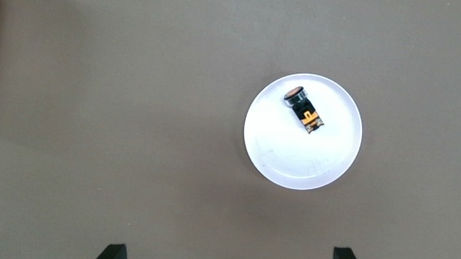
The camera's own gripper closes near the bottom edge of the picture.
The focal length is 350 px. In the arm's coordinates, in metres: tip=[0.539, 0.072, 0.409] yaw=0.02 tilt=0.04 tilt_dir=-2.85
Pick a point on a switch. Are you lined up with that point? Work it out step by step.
Switch: at (304, 109)
Spot straight below the gripper: (256, 133)
Offset right in the picture ≈ 0.075 m
Offset up in the picture ≈ 0.039 m
Picture right, in the arm's axes = (cos(yaw), sin(yaw)) = (cos(0.02), sin(0.02)) = (1.000, 0.020)
Picture up, in the arm's axes = (-sin(yaw), cos(yaw)) = (-0.020, 1.000)
Move = offset right × picture right + offset up × picture up = 0.075 × (1.000, 0.020) + 0.039 × (-0.020, 1.000) = (0.074, 0.041) m
New position = tip + move = (0.539, 0.072) + (0.074, 0.041) = (0.613, 0.113) m
Length of the move = √(0.074² + 0.041²) = 0.085 m
Lined up (within 0.02 m)? 0.085 ≥ 0.02, so no
